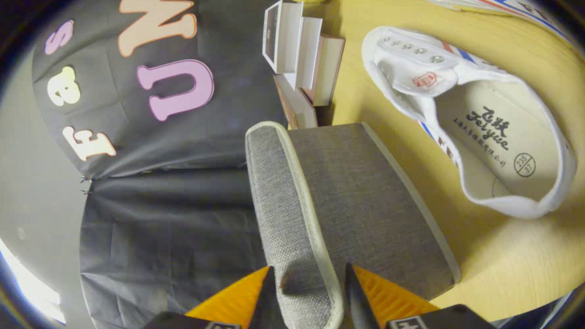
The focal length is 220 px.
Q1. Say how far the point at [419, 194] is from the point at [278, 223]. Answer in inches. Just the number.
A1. 6.4

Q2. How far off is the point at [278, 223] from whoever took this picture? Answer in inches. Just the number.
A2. 6.7

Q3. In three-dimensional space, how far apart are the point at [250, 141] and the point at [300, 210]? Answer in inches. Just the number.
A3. 5.0

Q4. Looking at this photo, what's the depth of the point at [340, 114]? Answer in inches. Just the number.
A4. 16.1

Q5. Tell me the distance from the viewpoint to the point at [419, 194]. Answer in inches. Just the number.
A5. 8.5

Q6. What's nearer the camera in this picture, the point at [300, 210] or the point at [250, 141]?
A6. point at [300, 210]

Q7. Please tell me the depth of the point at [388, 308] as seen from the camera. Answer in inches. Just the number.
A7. 2.8

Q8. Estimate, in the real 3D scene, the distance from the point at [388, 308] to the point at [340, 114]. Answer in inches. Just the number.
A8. 15.4

